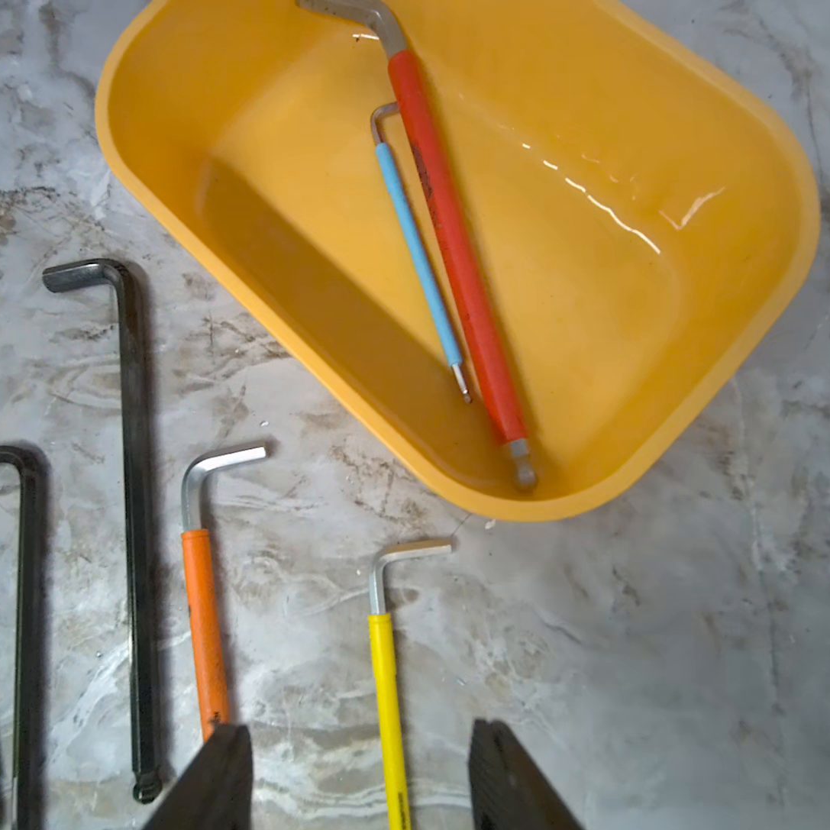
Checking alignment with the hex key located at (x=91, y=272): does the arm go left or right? left
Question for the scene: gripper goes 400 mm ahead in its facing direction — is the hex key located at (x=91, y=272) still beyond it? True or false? False.
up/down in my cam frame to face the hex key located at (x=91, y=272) up
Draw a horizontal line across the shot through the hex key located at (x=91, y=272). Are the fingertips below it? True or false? True.
